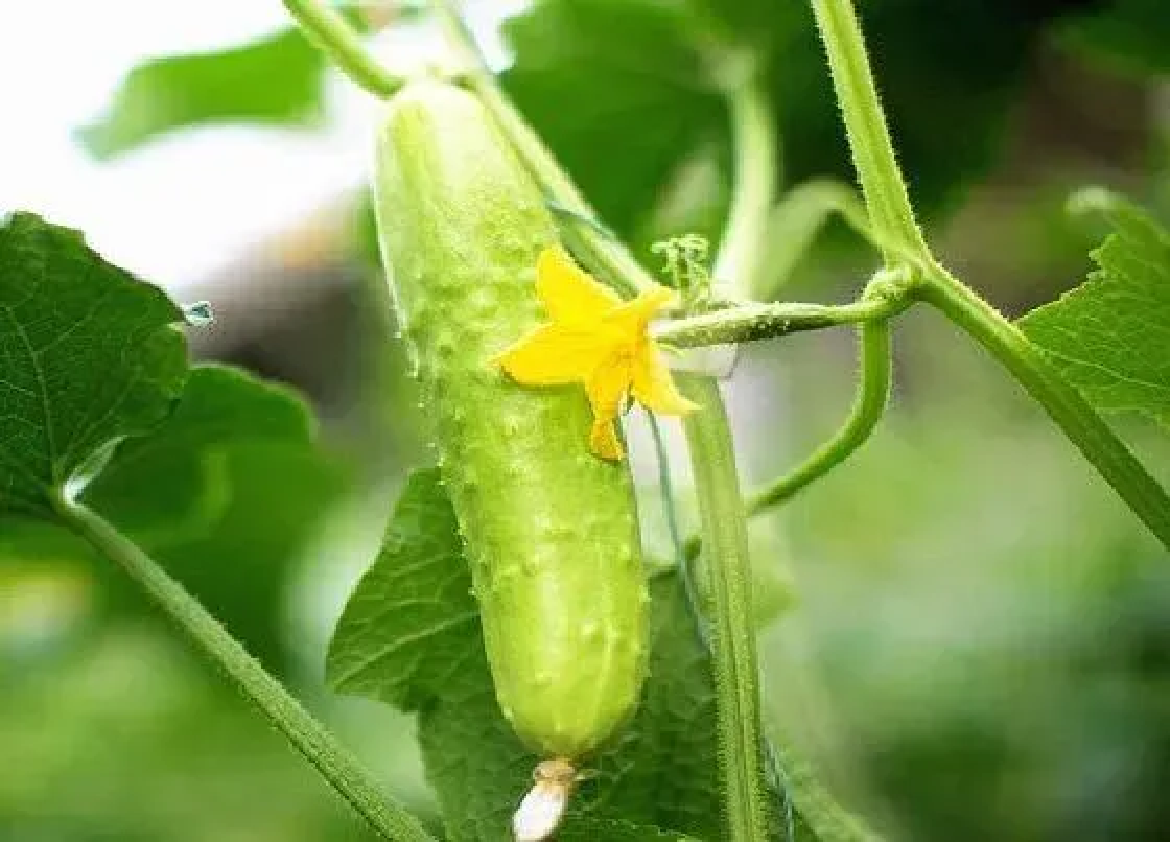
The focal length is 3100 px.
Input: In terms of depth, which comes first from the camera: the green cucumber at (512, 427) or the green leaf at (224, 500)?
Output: That would be the green cucumber.
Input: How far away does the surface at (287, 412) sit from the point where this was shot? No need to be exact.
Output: I'd say 28 in.
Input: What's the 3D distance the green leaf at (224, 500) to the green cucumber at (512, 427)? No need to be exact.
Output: About 10 in.
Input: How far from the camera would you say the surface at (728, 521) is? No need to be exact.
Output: Roughly 23 in.
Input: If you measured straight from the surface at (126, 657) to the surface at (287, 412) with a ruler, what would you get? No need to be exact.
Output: Roughly 17 in in a straight line.
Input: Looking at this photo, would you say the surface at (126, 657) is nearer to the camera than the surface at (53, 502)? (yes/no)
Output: no
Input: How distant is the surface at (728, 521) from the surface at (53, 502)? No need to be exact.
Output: 6 in or so.
